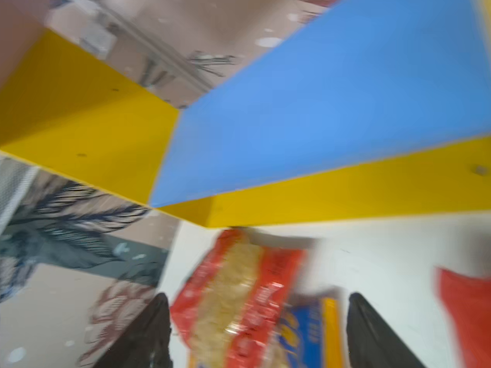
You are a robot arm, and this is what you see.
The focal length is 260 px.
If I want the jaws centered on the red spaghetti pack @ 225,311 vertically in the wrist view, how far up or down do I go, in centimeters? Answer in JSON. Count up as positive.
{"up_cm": -23.3}
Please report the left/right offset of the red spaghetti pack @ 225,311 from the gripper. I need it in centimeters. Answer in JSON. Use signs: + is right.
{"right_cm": -4.5}
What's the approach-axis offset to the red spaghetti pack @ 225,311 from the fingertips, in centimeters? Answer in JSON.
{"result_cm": 15.9}
